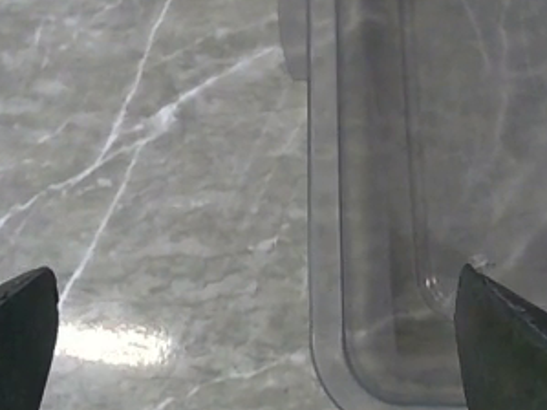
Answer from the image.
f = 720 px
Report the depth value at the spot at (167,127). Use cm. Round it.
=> approx. 44 centimetres
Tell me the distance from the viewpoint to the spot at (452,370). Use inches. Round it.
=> approx. 15 inches
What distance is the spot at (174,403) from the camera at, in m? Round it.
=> approx. 0.39 metres
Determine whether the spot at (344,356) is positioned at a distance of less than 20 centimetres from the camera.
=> no
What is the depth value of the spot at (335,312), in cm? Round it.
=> approx. 40 centimetres
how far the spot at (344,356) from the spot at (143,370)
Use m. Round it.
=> approx. 0.11 metres
